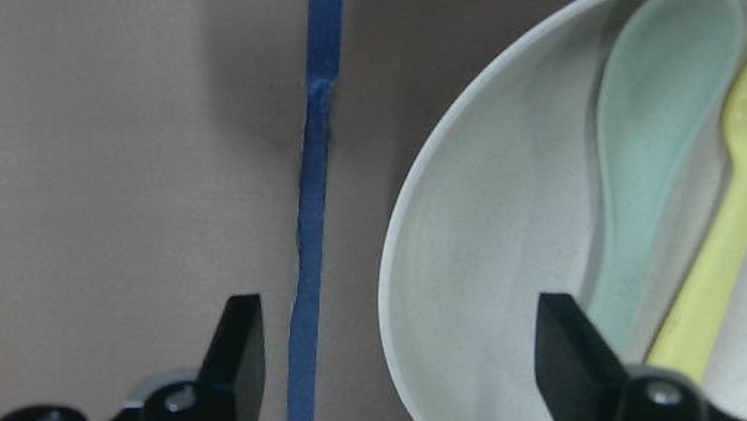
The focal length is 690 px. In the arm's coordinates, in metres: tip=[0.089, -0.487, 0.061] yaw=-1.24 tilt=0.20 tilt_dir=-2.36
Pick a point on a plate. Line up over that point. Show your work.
Plate: at (494, 226)
Spot straight below the gripper: (371, 201)
Gap right in the image ≈ 0.041 m
Gap up in the image ≈ -0.012 m
Image right, in the arm's axes = (cos(yaw), sin(yaw)) = (cos(-1.24), sin(-1.24)) = (0.325, -0.946)
Image up, in the arm's axes = (-sin(yaw), cos(yaw)) = (0.946, 0.325)
Move = gap right × image right + gap up × image up = 0.041 × (0.325, -0.946) + (-0.012) × (0.946, 0.325) = (0.002, -0.043) m
Target = tip + move = (0.089, -0.487) + (0.002, -0.043) = (0.091, -0.530) m
Distance to move = √(0.002² + (-0.043)²) = 0.043 m
Lined up before the move (within 0.02 m)? 0.043 ≥ 0.02, so no
